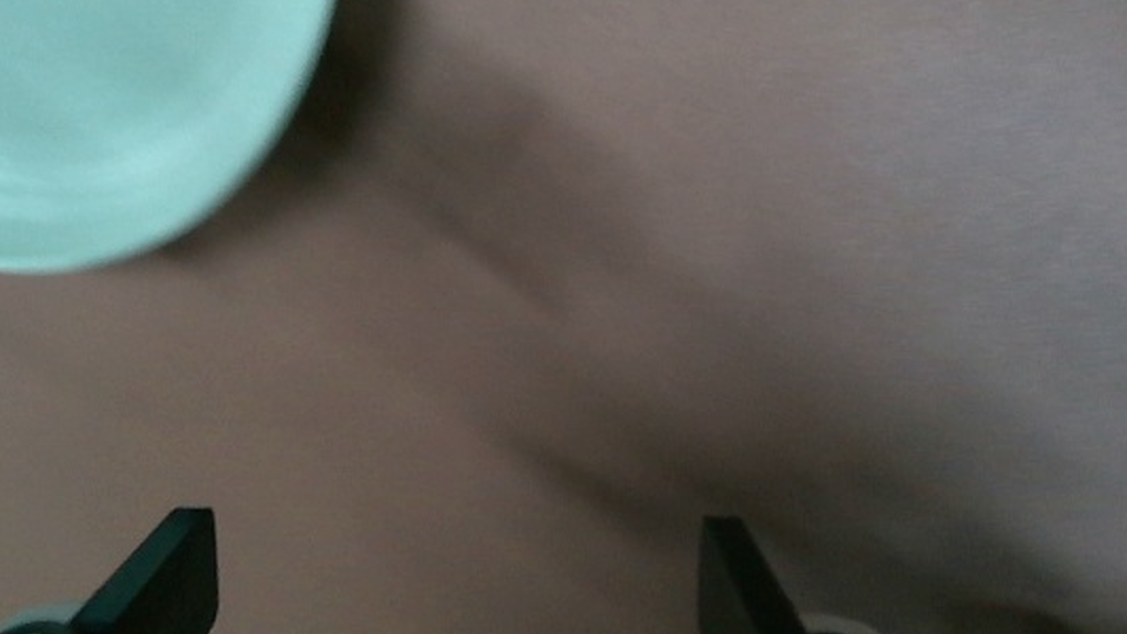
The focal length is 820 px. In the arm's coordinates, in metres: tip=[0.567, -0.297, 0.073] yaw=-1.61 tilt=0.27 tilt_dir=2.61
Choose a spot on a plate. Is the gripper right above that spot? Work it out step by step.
Plate: pixel (81, 9)
Where the gripper would land: (510, 378)
Error right in the image: about -0.110 m
Error up in the image: about 0.106 m
Image right, in the arm's axes = (cos(yaw), sin(yaw)) = (cos(-1.61), sin(-1.61)) = (-0.039, -0.999)
Image up, in the arm's axes = (-sin(yaw), cos(yaw)) = (0.999, -0.039)
Move = error right * image right + error up * image up = -0.110 * (-0.039, -0.999) + 0.106 * (0.999, -0.039) = (0.110, 0.106) m
New position = tip + move = (0.567, -0.297) + (0.110, 0.106) = (0.677, -0.191) m
Length of the move = sqrt(0.110^2 + 0.106^2) = 0.153 m
Lined up (within 0.02 m)? 0.153 >= 0.02, so no
